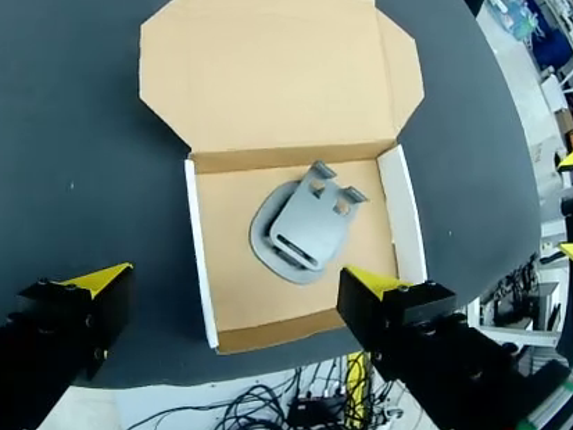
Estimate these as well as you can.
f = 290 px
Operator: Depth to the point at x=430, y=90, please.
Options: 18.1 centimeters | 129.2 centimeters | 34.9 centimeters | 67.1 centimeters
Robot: 34.9 centimeters
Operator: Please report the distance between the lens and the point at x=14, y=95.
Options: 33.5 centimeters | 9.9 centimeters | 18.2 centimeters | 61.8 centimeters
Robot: 18.2 centimeters
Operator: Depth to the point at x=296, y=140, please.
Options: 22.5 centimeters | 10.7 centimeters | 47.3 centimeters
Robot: 22.5 centimeters
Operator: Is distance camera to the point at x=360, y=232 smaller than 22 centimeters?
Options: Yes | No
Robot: No
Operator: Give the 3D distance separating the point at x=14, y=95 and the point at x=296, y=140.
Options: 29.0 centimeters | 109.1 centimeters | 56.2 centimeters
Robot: 29.0 centimeters
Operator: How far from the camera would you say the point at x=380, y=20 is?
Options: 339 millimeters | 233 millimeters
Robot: 233 millimeters
